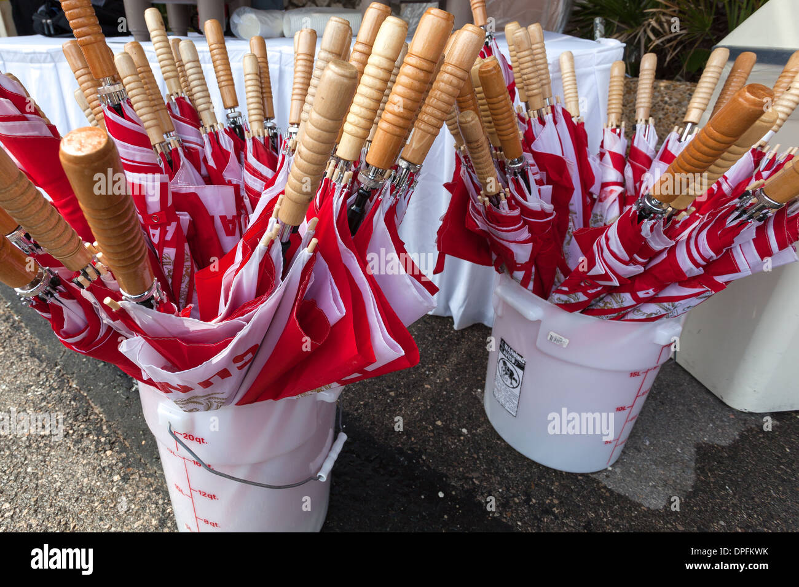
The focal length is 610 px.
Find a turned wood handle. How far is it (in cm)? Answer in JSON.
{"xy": [107, 206], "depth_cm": 52.0}
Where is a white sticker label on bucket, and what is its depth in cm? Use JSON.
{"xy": [508, 377], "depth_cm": 120.4}
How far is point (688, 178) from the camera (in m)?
0.751
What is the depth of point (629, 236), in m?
0.870
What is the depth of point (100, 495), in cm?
111.2
